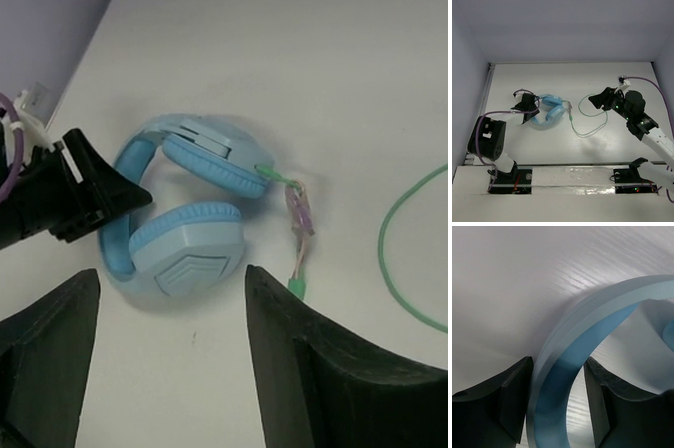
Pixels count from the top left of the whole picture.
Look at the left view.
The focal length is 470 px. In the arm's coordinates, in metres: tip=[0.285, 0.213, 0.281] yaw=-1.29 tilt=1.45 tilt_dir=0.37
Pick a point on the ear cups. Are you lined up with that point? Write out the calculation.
Ear cups: at (187, 248)
Going straight down, the gripper lands at: (393, 395)
Offset right in the picture ≈ -0.109 m
Offset up in the picture ≈ 0.110 m
Picture right, in the arm's axes = (cos(yaw), sin(yaw)) = (cos(-1.29), sin(-1.29)) = (0.277, -0.961)
Picture up, in the arm's axes = (-sin(yaw), cos(yaw)) = (0.961, 0.277)
Move = offset right × picture right + offset up × picture up = -0.109 × (0.277, -0.961) + 0.110 × (0.961, 0.277) = (0.076, 0.135) m
New position = tip + move = (0.285, 0.213) + (0.076, 0.135) = (0.361, 0.348) m
Length of the move = √(0.076² + 0.135²) = 0.155 m
Lined up (within 0.02 m)? 0.155 ≥ 0.02, so no
